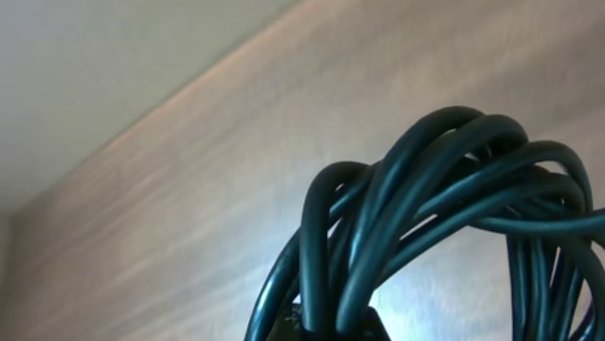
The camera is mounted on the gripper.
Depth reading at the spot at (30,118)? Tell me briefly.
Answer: Roughly 537 mm.
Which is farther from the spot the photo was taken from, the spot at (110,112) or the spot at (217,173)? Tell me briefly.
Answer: That's the spot at (110,112).
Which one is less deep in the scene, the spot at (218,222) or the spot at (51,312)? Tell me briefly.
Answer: The spot at (218,222) is the nearer one.
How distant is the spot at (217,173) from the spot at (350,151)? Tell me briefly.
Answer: roughly 160 mm
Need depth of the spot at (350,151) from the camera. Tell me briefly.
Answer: 340 mm.
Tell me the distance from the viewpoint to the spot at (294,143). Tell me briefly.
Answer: About 383 mm from the camera.
